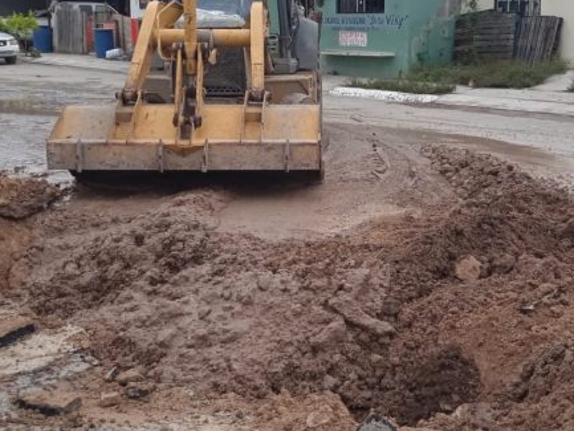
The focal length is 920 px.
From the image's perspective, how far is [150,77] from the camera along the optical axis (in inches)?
364

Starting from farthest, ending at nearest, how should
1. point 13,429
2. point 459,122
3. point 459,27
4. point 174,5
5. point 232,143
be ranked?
point 459,27 → point 459,122 → point 174,5 → point 232,143 → point 13,429

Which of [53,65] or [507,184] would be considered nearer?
[507,184]

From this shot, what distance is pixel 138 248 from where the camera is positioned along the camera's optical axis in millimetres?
6707

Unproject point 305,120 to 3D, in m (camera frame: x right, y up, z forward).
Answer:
(0.16, 0.84, 8.07)

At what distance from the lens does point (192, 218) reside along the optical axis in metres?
7.18

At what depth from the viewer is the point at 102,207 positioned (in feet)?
27.0

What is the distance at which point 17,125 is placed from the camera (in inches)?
617

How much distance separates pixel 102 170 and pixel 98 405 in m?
3.61

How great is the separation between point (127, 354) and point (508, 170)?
210 inches

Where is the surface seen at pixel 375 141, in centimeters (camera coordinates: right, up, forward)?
(115, 96, 1190)

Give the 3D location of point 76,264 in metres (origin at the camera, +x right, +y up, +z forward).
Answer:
(-1.54, -0.36, 6.91)

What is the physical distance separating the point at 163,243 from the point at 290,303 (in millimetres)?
1466

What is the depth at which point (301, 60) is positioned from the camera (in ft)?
33.1

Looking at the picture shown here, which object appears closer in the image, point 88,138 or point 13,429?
point 13,429

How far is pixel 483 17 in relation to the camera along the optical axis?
22.8m

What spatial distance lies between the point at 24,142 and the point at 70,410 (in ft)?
31.5

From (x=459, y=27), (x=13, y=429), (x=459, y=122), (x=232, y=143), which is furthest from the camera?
(x=459, y=27)

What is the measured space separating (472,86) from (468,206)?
1368 cm

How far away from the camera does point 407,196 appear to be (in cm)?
856

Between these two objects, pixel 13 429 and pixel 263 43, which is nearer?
pixel 13 429

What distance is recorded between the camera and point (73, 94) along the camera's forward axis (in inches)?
827

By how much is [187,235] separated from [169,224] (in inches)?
12.6
